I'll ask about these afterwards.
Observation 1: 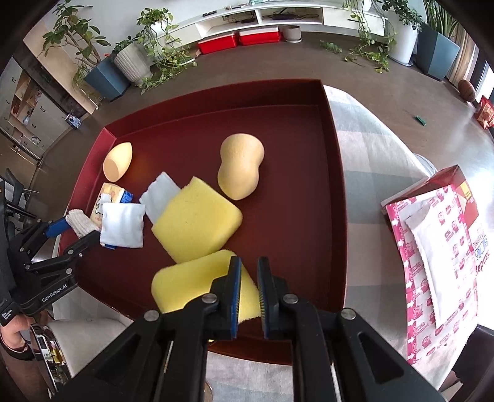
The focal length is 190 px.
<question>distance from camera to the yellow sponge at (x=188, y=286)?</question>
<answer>109 millimeters</answer>
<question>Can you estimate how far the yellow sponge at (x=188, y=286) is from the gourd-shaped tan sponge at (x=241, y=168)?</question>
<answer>95 millimeters</answer>
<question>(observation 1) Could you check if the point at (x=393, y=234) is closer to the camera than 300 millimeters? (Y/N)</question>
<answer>Y</answer>
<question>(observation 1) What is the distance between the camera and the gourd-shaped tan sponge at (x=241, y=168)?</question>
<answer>147 millimeters</answer>
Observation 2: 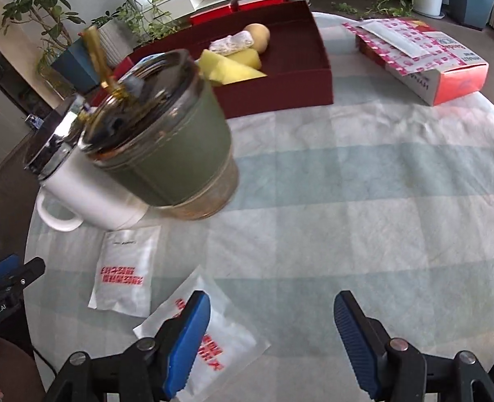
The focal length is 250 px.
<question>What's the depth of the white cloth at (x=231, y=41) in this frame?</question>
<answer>265 millimeters</answer>
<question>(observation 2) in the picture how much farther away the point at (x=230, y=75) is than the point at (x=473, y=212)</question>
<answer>77 millimeters</answer>
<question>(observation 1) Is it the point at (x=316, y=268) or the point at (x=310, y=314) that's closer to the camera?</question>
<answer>the point at (x=310, y=314)</answer>
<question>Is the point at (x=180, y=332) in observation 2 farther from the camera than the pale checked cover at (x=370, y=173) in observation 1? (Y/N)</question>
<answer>N</answer>
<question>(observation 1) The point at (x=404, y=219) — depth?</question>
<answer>92 millimeters</answer>
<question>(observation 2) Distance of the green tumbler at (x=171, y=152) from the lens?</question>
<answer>129 millimeters</answer>
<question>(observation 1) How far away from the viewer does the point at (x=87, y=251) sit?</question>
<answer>148 millimeters</answer>
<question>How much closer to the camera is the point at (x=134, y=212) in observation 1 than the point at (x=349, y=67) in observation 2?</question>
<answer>61 millimeters</answer>
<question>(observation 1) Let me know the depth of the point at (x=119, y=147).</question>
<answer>209 millimeters</answer>
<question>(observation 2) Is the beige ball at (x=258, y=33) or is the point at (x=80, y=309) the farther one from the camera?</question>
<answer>the beige ball at (x=258, y=33)</answer>
